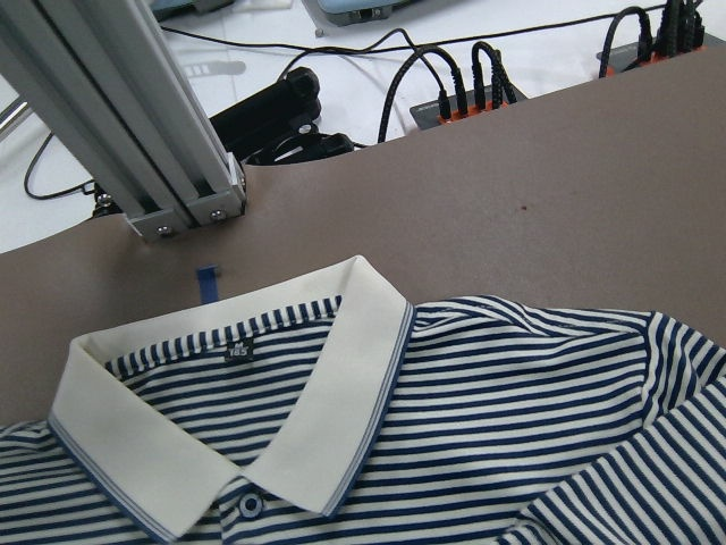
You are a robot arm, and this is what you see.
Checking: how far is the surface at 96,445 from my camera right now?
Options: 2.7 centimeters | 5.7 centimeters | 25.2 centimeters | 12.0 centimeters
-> 25.2 centimeters
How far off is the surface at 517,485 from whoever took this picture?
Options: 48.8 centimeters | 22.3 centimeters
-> 22.3 centimeters
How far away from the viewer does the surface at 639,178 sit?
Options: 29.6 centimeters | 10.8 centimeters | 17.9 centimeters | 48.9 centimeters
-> 29.6 centimeters
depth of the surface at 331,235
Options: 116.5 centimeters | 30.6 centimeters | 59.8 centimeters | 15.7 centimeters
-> 30.6 centimeters
